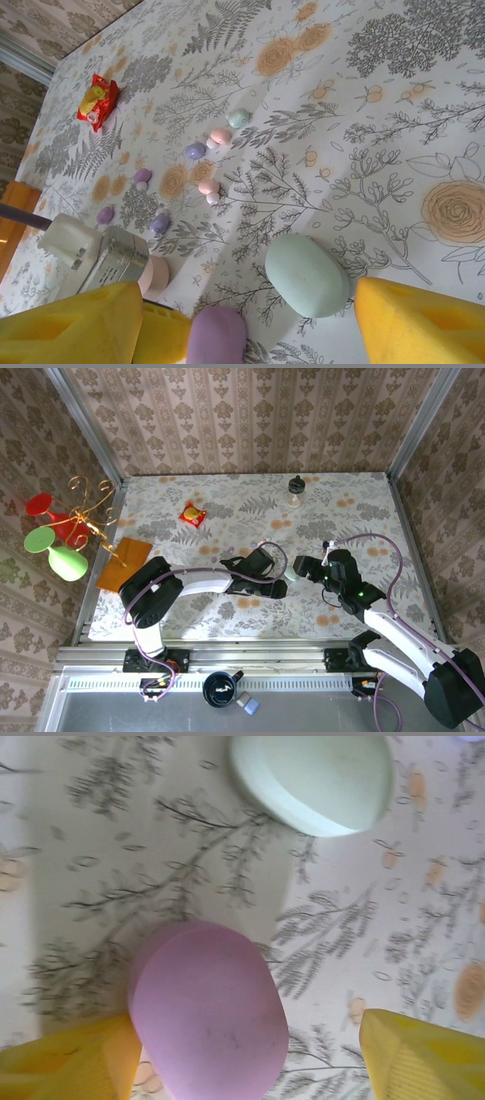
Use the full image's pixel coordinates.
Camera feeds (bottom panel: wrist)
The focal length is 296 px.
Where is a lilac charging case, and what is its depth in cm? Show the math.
Location: (208, 1010)
Edge pixels: (129, 1010), (283, 1010)
Span in the image = 283 − 129 = 154 px
Real span ≈ 4.0 cm
Distance from the camera = focal length × real span / span in the image = 296 × 4.0 / 154 = 7.7 cm
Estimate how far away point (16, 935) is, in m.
0.079
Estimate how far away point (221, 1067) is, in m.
0.074
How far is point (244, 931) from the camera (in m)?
0.111
